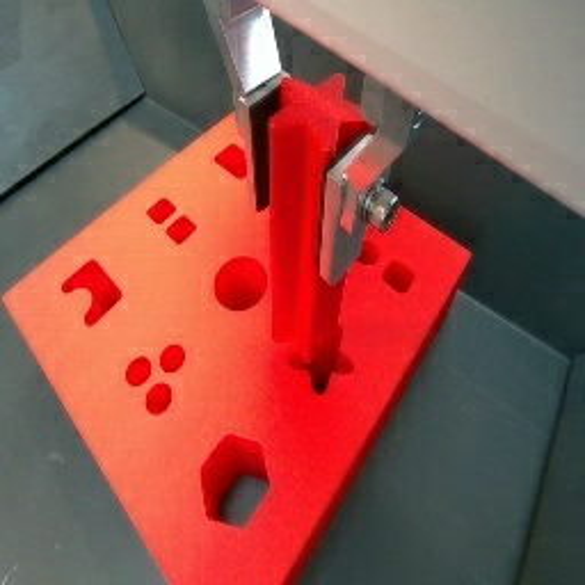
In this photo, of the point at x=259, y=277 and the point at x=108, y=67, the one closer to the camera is the point at x=259, y=277.
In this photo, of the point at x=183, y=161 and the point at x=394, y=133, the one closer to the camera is the point at x=394, y=133.
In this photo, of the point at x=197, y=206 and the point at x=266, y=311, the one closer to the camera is the point at x=266, y=311.
